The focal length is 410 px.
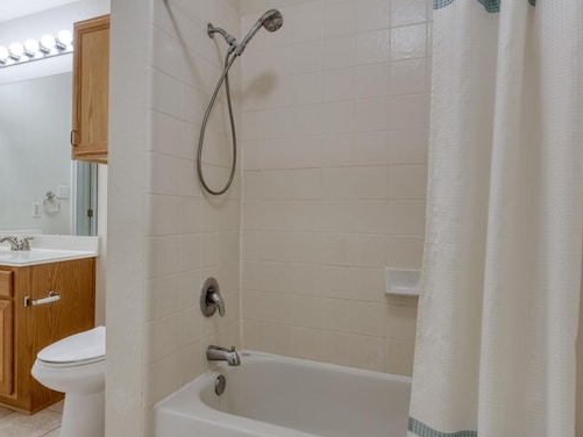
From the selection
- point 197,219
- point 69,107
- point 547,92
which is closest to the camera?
point 547,92

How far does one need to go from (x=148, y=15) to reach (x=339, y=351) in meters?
1.48

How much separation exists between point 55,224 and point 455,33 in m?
2.76

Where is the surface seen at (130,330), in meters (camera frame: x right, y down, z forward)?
(-0.52, 0.37, 1.30)

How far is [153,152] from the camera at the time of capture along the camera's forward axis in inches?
50.2

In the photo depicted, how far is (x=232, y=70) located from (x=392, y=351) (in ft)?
4.57

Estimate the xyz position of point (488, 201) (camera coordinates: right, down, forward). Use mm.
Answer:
(455, -40, 976)

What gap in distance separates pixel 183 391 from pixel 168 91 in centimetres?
105

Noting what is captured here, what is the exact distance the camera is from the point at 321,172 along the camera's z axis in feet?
5.80

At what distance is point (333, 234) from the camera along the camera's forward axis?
176cm

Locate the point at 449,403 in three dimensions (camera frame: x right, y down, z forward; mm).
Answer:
(348, 411, 931)

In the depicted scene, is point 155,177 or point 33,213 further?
point 33,213

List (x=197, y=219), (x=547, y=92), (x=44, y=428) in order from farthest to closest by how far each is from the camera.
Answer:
(x=44, y=428), (x=197, y=219), (x=547, y=92)

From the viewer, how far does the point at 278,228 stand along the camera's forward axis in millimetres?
1846

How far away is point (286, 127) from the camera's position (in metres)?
1.82

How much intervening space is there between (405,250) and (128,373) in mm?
1115

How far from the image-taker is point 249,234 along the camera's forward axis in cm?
189

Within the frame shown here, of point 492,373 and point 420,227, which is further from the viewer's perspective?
point 420,227

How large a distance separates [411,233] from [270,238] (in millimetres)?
611

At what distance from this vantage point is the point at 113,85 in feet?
4.31

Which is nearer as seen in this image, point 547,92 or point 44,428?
point 547,92

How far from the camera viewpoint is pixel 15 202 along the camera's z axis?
9.60 feet

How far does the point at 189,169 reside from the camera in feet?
4.85
